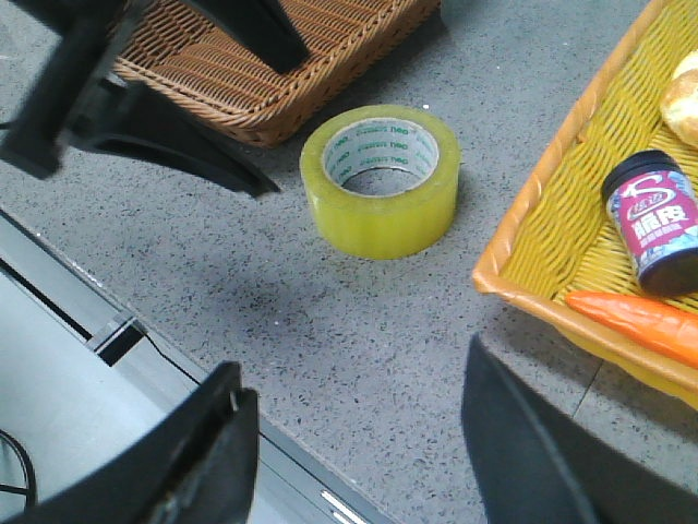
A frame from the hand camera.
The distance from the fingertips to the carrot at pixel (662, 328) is 23.4 centimeters.
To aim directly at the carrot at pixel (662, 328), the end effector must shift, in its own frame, down.
